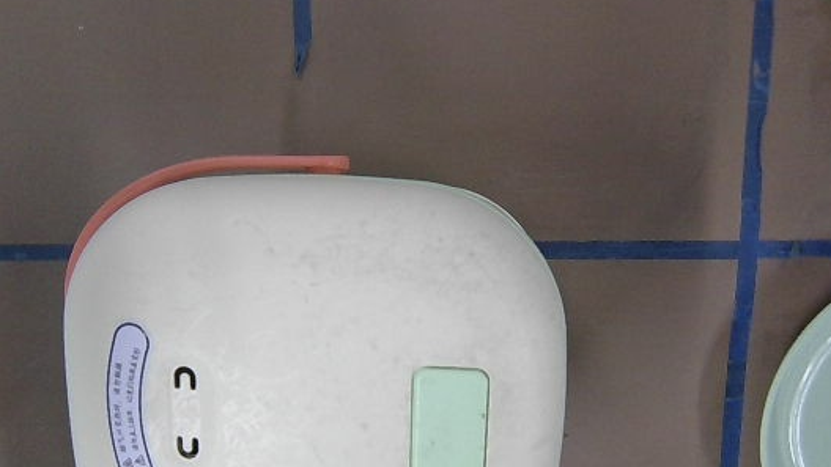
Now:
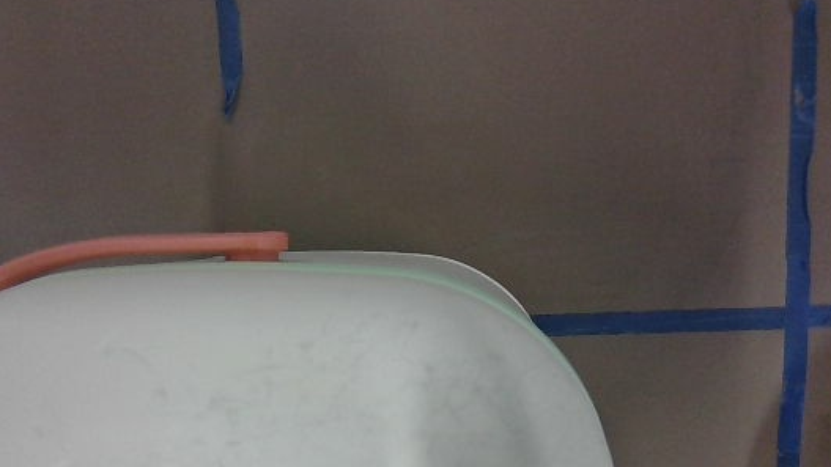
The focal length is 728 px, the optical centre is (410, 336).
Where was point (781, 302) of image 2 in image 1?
[736, 237]
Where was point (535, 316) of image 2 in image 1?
[537, 242]
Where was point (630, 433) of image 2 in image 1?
[609, 339]
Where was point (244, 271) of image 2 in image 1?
[323, 176]
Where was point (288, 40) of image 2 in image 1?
[349, 13]
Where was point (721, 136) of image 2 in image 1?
[692, 99]
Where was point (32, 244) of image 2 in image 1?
[140, 172]
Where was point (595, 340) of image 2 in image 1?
[584, 263]
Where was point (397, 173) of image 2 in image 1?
[431, 123]
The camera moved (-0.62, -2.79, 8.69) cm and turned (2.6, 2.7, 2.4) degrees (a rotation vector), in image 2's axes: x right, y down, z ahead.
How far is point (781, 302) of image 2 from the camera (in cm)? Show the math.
Match in image 1: (736, 237)
Lens distortion: small
Corrected for the turn = (736, 237) rotated by (-2.6, -2.7, -2.4) degrees = (690, 260)
Shift in x = 690 - 781 = -91 px
Pixels from centre = 690 - 410 = 280 px
Depth = (focal length * move right - pixels from centre * move ahead) / shift = (728 * (-0.62) - 280 * 8.69) / (-91) = (-451.36 - 2433.2) / (-91) = -2884.56 / (-91) = 31.7 cm
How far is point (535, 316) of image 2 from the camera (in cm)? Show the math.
Match in image 1: (537, 242)
Lens distortion: small
Corrected for the turn = (537, 242) rotated by (-2.6, -2.7, -2.4) degrees = (498, 271)
Shift in y = 271 - 316 = -45 px
Pixels from centre = 271 - 336 = -65 px
Depth = (focal length * move down - pixels from centre * move ahead) / shift = (728 * (-2.79) - (-65) * 8.69) / (-45) = (-2031.12 - (-564.85)) / (-45) = -1466.27 / (-45) = 32.6 cm
